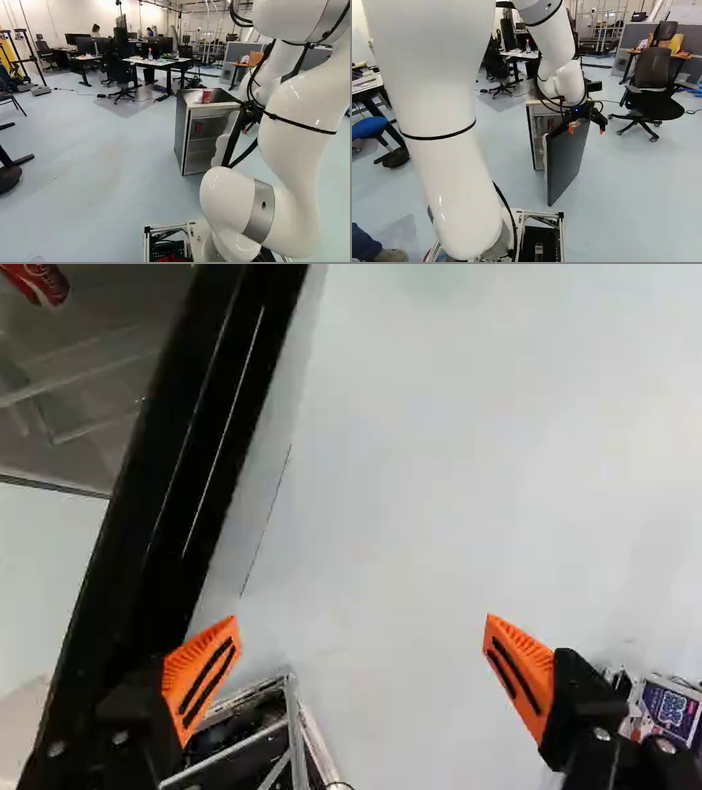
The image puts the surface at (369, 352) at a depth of 0.981 m.
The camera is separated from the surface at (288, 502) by 0.915 m.
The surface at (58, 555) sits 0.766 m from the camera.
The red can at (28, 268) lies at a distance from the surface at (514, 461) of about 1.197 m.
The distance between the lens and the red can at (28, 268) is 0.376 m.
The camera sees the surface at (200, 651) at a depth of 0.141 m.
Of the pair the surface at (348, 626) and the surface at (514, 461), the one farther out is the surface at (514, 461).
